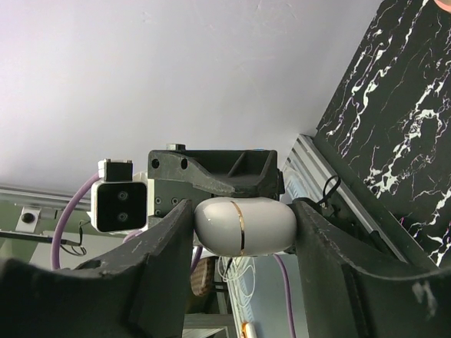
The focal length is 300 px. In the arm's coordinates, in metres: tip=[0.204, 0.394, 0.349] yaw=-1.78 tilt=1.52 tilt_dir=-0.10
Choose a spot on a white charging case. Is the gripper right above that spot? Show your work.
White charging case: pixel (233, 226)
Going straight down, the gripper lands at: (245, 206)
Error right in the image ≈ 0.020 m, after correcting for the viewing angle (in raw pixels, the point is left of the landing spot)
Error up in the image ≈ -0.020 m
Image right, in the arm's axes = (cos(yaw), sin(yaw)) = (cos(-1.78), sin(-1.78)) = (-0.208, -0.978)
Image up, in the arm's axes = (-sin(yaw), cos(yaw)) = (0.978, -0.208)
Move = error right × image right + error up × image up = 0.020 × (-0.208, -0.978) + (-0.020) × (0.978, -0.208) = (-0.024, -0.015) m
New position = tip + move = (0.204, 0.394) + (-0.024, -0.015) = (0.180, 0.379) m
Distance to move = √((-0.024)² + (-0.015)²) = 0.028 m
Lined up (within 0.02 m)? 0.028 ≥ 0.02, so no
